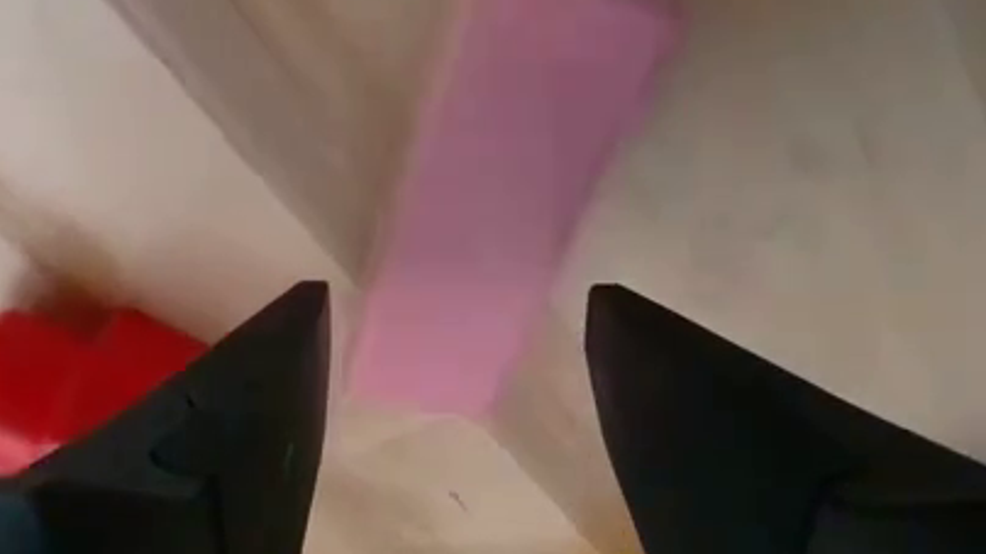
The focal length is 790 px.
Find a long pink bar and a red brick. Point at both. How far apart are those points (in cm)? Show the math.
Long pink bar: at (508, 174), depth ≈ 11.2 cm
Red brick: at (52, 386), depth ≈ 12.9 cm
Gap in the image plane ≈ 8.0 cm
Depth gap = 12.9 - 11.2 = 1.7 cm
Distance = √(gap in the image plane² + depth gap²) = √(8.0² + 1.7²) = 8.2 cm
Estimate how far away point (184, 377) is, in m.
0.077
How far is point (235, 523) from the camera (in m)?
0.064
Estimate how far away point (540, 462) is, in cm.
15.4
